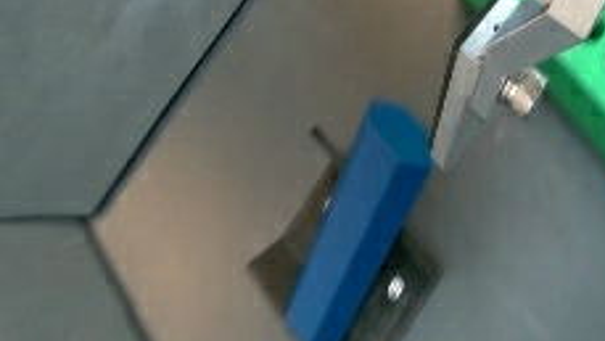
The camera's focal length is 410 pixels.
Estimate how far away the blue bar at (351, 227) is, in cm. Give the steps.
True size ≈ 4.7 cm
Edge pixels: (323, 216), (392, 244)
Size in pixels = √((392 − 323)² + (244 − 216)²) = 74 px
Depth = focal length × true size / size in pixels = 410 × 4.7 / 74 = 26.0 cm
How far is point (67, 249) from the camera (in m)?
0.417
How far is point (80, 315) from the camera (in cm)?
38.5
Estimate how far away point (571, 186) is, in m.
0.325
